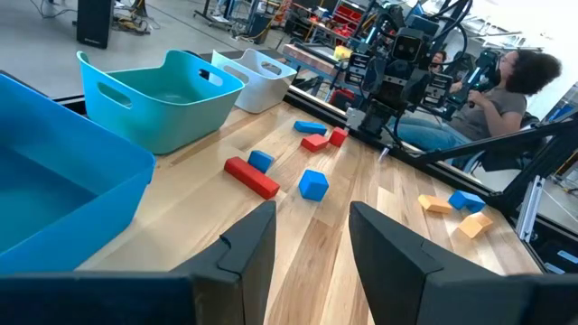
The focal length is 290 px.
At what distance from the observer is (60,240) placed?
0.565 ft

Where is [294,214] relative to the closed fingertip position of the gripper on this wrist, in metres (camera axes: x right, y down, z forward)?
(-0.005, 0.042, 0.258)

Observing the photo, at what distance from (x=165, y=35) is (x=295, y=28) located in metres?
1.836

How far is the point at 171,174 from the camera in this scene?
0.339m

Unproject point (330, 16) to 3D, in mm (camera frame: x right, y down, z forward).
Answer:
(555, -2062, 4038)

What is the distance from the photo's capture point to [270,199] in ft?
1.229

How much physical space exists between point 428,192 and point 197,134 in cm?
47.2

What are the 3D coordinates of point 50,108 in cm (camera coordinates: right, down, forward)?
(-20.9, -4.9, 25.1)

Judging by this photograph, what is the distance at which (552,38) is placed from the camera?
11.578 ft

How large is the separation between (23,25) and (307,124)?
3331mm

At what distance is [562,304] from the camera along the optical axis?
37 mm

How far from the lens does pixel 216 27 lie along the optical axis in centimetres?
519.8

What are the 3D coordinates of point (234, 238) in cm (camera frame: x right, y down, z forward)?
(-1.4, 1.8, 7.4)

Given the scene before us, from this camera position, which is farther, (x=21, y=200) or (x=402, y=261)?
(x=21, y=200)

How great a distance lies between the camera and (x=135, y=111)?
31.3 cm

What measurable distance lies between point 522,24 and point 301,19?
111.32 inches

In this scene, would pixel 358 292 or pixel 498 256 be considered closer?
pixel 358 292

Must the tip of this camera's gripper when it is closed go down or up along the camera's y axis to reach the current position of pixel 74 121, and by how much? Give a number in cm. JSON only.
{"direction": "up", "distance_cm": 5.7}

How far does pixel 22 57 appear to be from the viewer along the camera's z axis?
83.93 inches

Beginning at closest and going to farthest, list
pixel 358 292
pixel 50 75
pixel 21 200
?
pixel 21 200, pixel 358 292, pixel 50 75

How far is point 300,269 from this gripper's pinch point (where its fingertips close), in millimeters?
203

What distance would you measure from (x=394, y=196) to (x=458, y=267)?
49.1cm

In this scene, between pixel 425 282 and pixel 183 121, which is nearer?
pixel 425 282

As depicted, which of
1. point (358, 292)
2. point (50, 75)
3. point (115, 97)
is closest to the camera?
point (358, 292)

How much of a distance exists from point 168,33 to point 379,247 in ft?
15.556

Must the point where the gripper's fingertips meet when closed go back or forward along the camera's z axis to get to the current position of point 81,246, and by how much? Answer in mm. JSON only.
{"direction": "forward", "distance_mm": 92}

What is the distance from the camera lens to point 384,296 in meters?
0.079
